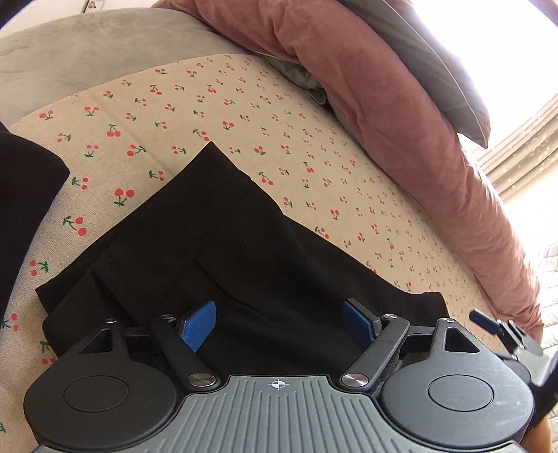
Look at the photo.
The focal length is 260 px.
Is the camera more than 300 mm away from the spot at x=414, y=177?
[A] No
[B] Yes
[B] Yes
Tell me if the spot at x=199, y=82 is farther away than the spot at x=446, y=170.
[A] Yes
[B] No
[B] No
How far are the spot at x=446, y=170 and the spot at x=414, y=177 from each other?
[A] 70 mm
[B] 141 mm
[A] 70 mm
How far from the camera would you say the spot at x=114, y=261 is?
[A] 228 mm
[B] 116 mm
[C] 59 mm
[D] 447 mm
[B] 116 mm
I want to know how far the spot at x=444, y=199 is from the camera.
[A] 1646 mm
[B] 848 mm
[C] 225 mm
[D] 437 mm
[D] 437 mm
